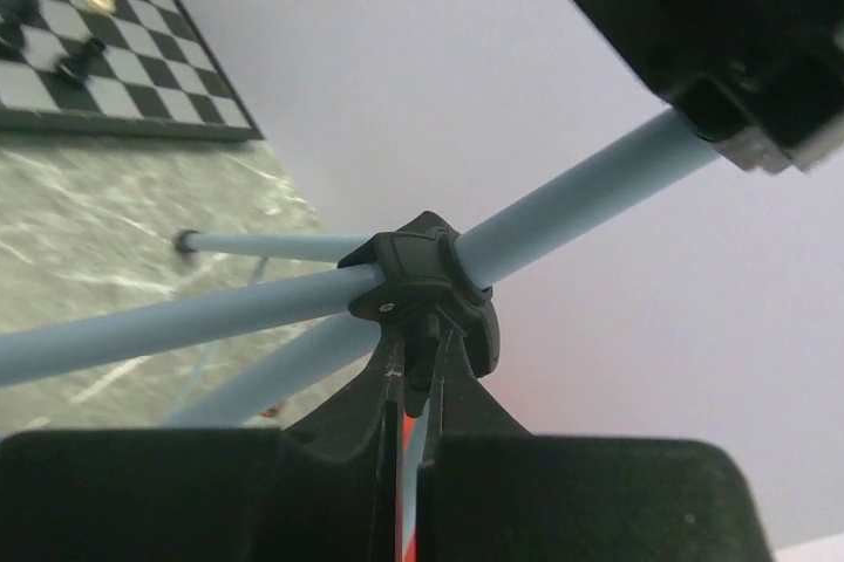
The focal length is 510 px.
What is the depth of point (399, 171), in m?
0.588
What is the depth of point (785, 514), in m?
0.628
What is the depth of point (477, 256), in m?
0.156
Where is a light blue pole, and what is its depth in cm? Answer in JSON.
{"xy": [660, 152], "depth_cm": 13.5}
